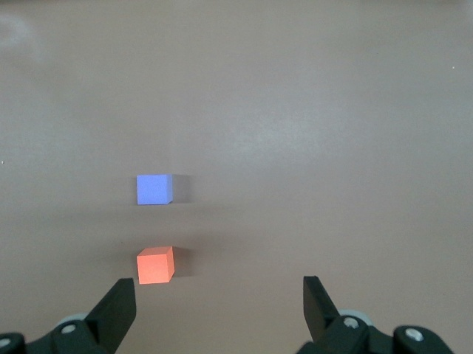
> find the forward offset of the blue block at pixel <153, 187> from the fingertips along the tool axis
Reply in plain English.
Roughly 41.8cm.
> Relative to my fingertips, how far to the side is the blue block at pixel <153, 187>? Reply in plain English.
Around 15.7cm left.
